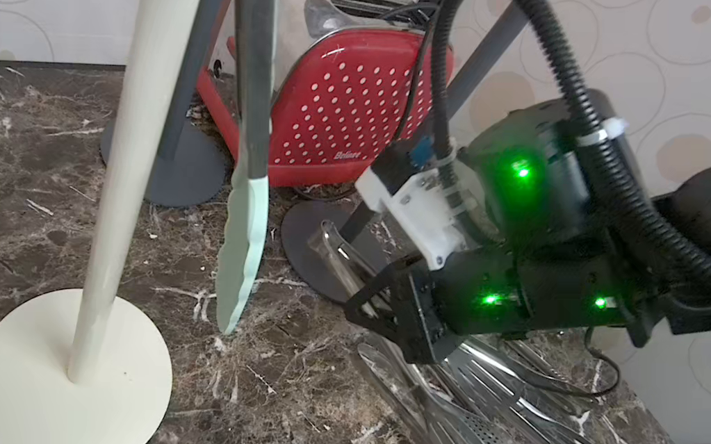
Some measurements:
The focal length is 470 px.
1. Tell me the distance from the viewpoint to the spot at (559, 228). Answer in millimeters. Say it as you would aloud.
two hundred seventy-three millimetres
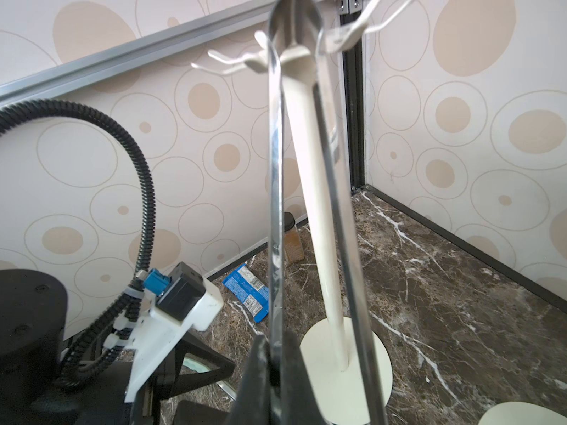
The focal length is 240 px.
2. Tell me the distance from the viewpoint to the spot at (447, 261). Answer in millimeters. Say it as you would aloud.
four hundred fifty-six millimetres
